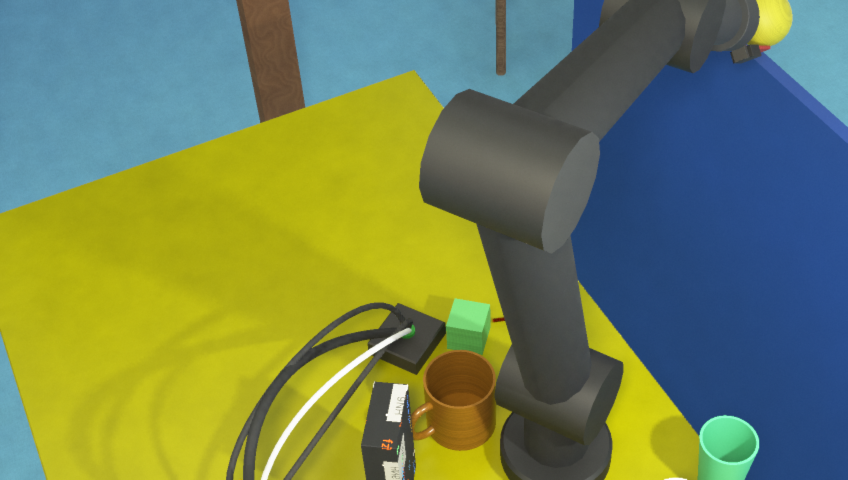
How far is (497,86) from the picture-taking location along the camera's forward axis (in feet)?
11.17

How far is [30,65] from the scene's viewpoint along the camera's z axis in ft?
11.72

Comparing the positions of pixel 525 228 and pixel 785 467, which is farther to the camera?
pixel 785 467

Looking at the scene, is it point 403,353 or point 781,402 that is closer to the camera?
point 403,353

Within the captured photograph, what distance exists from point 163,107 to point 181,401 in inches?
78.73

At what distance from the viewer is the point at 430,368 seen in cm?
146.0

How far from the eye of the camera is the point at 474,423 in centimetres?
143.9

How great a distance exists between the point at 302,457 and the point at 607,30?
570mm

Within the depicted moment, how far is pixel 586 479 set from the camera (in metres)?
1.40

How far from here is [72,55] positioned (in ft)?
11.80

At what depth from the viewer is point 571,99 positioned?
1.03 metres

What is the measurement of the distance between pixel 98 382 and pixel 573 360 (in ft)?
2.23

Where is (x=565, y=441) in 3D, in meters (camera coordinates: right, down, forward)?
(0.162, 0.230, 1.375)

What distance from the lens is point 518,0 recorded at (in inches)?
144.71

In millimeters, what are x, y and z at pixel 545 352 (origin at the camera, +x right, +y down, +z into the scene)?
(120, 111, 1190)

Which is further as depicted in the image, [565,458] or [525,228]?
[565,458]

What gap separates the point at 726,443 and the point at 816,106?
470mm
